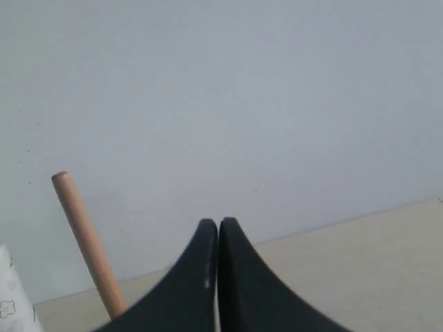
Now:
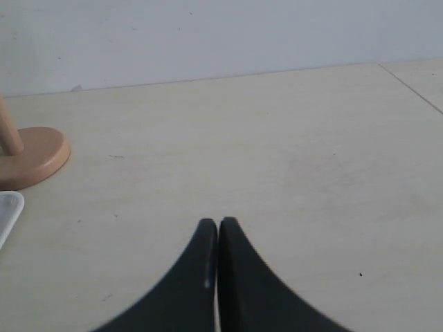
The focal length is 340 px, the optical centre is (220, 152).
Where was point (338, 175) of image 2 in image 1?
out of view
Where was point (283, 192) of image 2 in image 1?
out of view
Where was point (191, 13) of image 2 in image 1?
[256, 191]
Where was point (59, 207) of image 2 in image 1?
out of view
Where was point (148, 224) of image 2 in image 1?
out of view
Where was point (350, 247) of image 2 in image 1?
out of view
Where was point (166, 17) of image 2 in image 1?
[237, 198]
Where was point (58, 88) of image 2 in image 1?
[156, 268]
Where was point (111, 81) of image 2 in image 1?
hidden
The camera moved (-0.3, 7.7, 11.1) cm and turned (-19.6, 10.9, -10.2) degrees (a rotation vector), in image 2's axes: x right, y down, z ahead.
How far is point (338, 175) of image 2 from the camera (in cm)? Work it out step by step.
In image 1: out of view, so can't triangulate
Depth: about 40.4 cm
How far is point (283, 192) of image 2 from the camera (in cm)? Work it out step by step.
In image 1: out of view, so can't triangulate
Depth: about 38.6 cm
